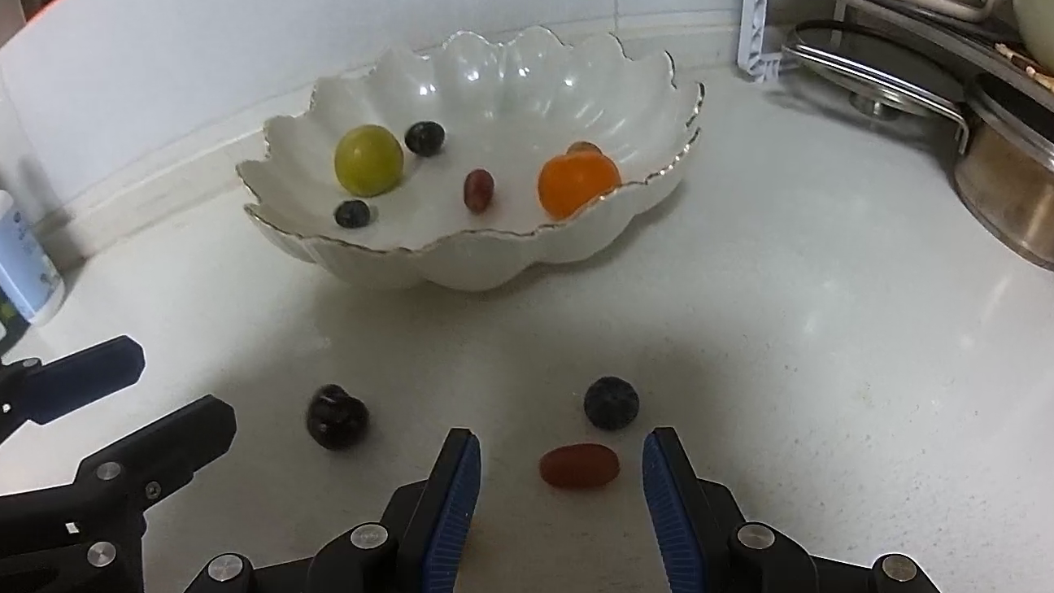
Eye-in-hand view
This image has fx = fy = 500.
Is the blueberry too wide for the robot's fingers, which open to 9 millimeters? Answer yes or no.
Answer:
Yes.
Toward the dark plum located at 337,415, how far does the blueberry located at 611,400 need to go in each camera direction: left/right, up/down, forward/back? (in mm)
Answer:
112 left / 7 down / 9 back
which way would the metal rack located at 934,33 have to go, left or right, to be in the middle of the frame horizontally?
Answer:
left
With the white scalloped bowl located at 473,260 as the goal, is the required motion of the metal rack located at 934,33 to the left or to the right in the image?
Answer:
left
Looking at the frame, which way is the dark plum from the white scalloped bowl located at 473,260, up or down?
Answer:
down
